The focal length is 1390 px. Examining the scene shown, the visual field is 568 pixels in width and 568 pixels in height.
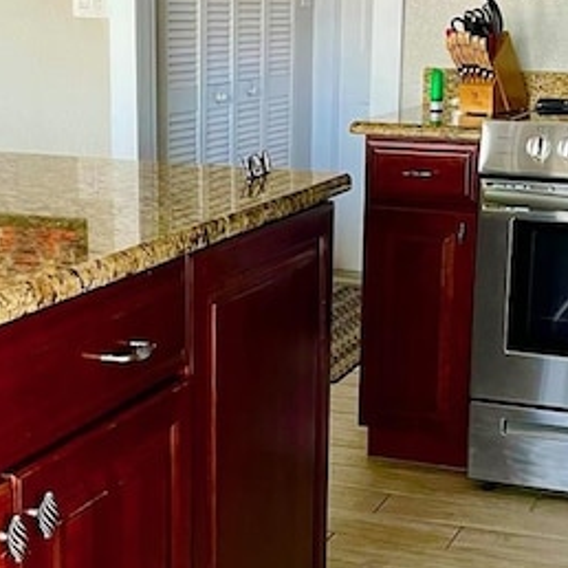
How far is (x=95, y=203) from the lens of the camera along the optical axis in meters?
2.05

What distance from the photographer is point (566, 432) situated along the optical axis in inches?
137

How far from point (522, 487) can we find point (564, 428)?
220mm

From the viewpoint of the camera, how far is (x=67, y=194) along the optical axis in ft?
7.02

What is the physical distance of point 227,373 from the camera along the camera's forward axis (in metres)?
2.05

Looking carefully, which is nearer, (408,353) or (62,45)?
(408,353)

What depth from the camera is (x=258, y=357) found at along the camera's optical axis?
216 cm

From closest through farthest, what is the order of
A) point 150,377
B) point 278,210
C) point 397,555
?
point 150,377, point 278,210, point 397,555

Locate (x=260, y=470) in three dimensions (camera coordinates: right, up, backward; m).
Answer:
(-0.04, -0.30, -2.22)

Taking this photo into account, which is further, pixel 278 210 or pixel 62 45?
pixel 62 45

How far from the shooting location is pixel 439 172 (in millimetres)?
3516

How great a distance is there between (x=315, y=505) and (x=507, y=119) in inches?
54.3

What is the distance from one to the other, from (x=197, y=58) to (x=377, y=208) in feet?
5.69

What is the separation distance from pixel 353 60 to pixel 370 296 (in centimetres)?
270

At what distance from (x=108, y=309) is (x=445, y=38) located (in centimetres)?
246

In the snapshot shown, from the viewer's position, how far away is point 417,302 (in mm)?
3622

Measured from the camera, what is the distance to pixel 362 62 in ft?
20.2

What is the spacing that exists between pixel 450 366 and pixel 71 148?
1.58m

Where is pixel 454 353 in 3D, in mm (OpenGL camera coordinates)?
(444, -181, -3610)

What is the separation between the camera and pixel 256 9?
5629 millimetres

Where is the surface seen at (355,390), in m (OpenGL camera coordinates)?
(0.23, -0.34, -4.45)

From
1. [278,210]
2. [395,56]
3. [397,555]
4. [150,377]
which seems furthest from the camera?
[395,56]

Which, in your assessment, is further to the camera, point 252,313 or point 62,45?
point 62,45
